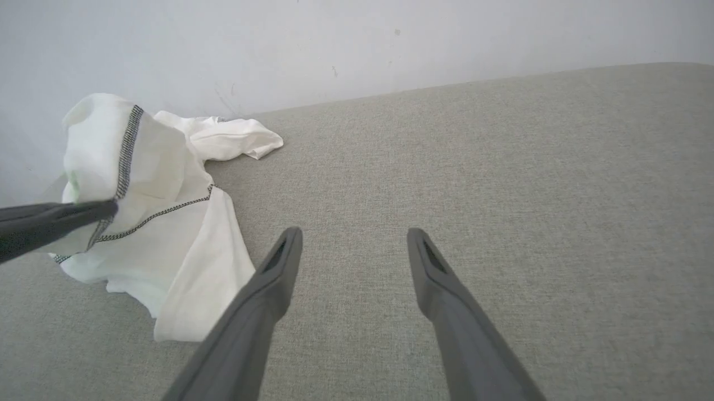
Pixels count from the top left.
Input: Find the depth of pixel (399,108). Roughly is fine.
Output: ~37 cm
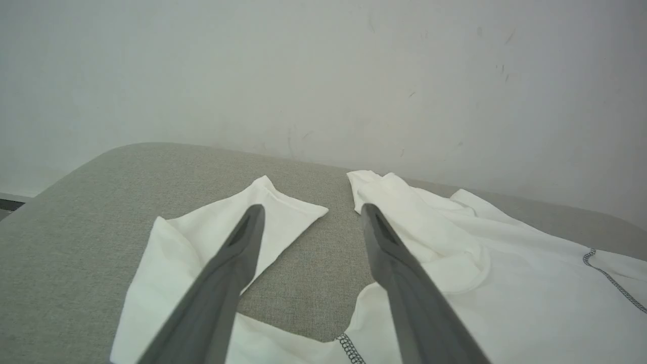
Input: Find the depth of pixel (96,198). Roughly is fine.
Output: ~28 cm
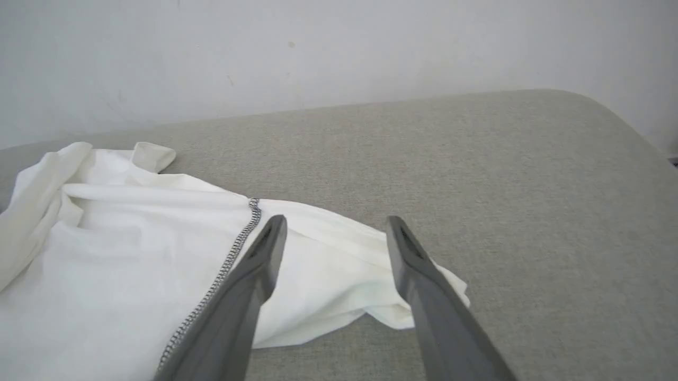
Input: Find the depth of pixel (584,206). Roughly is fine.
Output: ~23 cm
